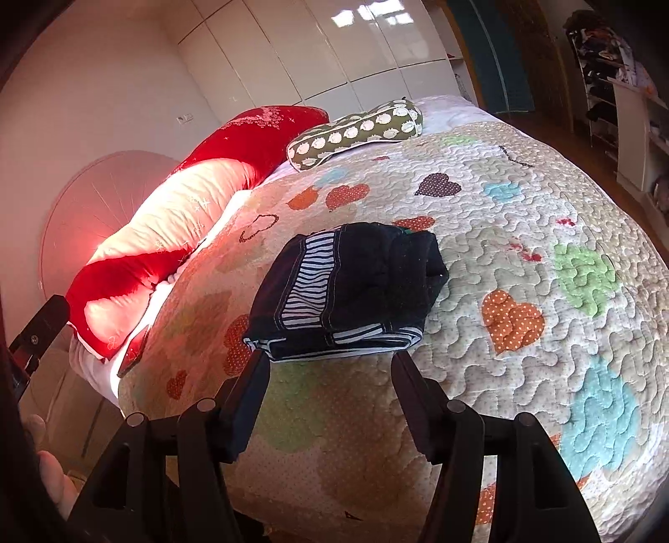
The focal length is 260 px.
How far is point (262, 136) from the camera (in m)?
0.813
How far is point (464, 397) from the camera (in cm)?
15.1
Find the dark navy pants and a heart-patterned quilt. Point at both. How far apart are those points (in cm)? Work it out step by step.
Dark navy pants: at (356, 288), depth ≈ 20.7 cm
Heart-patterned quilt: at (523, 234), depth ≈ 21.7 cm
Gap in the image plane ≈ 19.8 cm
Depth gap = 21.7 − 20.7 = 1.0 cm
Distance = √(gap in the image plane² + depth gap²) = √(19.8² + 1.0²) = 19.8 cm
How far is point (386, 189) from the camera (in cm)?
40.9
